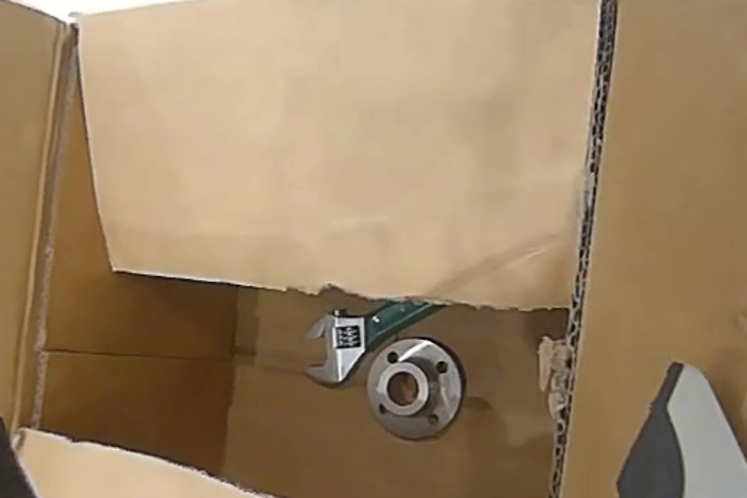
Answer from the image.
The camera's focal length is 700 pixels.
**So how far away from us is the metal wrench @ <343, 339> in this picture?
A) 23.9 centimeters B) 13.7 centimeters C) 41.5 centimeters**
C

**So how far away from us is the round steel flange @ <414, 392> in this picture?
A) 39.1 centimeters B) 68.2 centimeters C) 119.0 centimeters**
A

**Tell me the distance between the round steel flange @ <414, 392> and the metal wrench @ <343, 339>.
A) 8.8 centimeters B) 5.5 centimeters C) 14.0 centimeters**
B

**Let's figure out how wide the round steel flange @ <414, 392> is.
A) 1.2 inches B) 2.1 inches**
B

